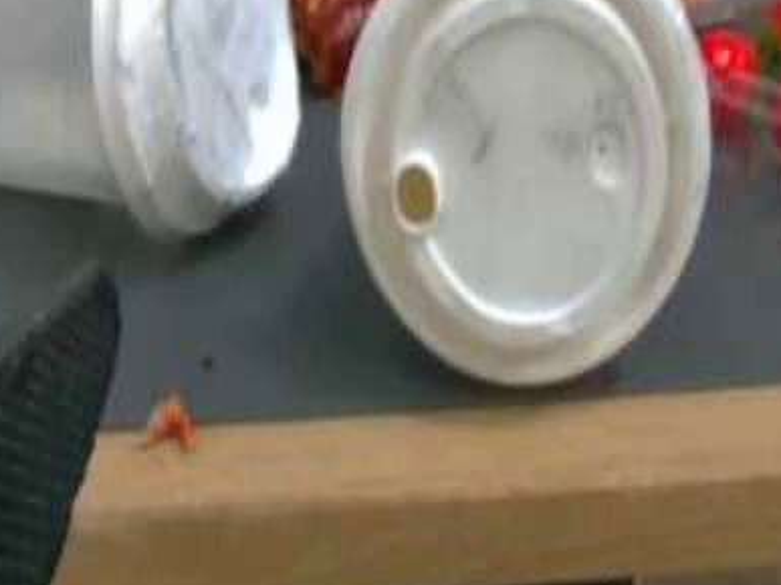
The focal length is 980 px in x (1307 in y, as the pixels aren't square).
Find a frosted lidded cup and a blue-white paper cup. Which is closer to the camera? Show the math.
Frosted lidded cup: pixel (37, 43), depth ~ 27.0 cm
Blue-white paper cup: pixel (527, 134), depth ~ 22.7 cm
Compare the depths: 22.7 < 27.0
Closer to the camera: blue-white paper cup
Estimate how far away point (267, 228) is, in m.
0.32
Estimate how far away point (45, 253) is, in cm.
30.4
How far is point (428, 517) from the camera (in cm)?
22.9
